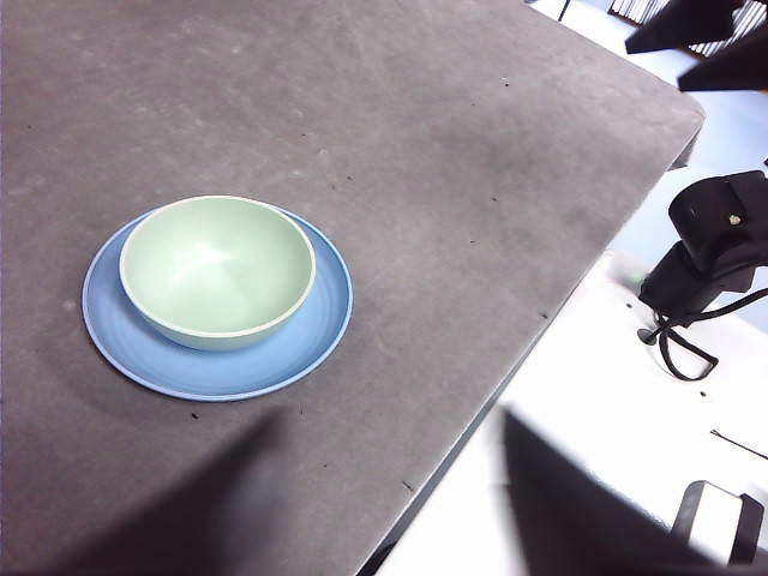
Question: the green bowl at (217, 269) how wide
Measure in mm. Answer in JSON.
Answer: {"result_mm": 132}

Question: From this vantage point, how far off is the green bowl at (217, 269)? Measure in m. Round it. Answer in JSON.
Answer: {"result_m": 0.46}

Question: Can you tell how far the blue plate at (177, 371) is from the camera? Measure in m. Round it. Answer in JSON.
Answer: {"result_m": 0.40}

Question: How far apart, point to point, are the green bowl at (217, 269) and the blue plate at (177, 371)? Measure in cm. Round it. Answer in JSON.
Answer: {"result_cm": 10}

